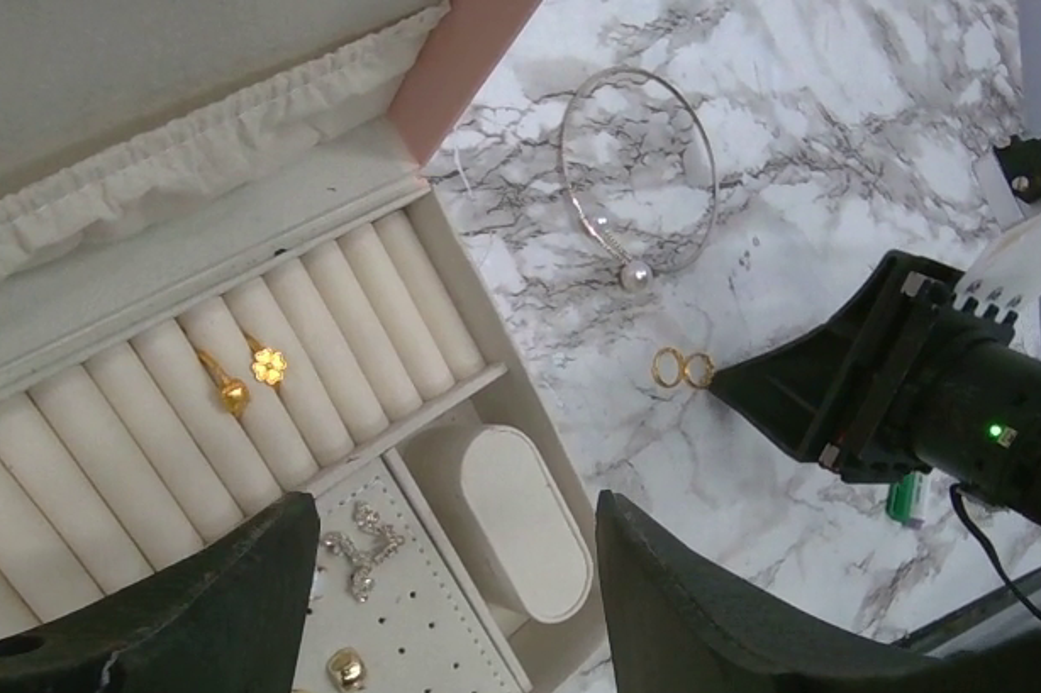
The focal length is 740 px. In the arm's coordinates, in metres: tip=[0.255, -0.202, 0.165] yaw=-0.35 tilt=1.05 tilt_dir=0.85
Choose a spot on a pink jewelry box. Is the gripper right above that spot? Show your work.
Pink jewelry box: pixel (463, 60)
Where the gripper would land: (256, 489)
Offset right in the picture ≈ 0.017 m
Offset up in the picture ≈ 0.112 m
Picture right, in the arm's axes = (cos(yaw), sin(yaw)) = (cos(-0.35), sin(-0.35)) = (0.939, -0.343)
Picture up, in the arm's axes = (-sin(yaw), cos(yaw)) = (0.343, 0.939)
Move = offset right × picture right + offset up × picture up = 0.017 × (0.939, -0.343) + 0.112 × (0.343, 0.939) = (0.054, 0.099) m
Target = tip + move = (0.255, -0.202) + (0.054, 0.099) = (0.309, -0.103) m
Length of the move = √(0.054² + 0.099²) = 0.113 m
Lined up (within 0.02 m)? 0.113 ≥ 0.02, so no
